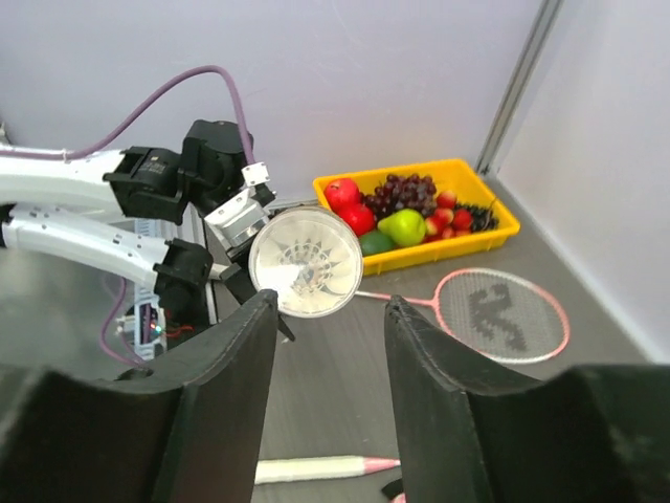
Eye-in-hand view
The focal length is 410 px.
distance camera to the spot at pixel (169, 393) (cm) ... 6
distance camera to the spot at pixel (596, 326) (cm) ... 74
distance camera to the spot at pixel (202, 222) (cm) ... 84
distance camera to the spot at pixel (433, 339) (cm) ... 10
distance camera to the spot at pixel (67, 196) (cm) ... 46
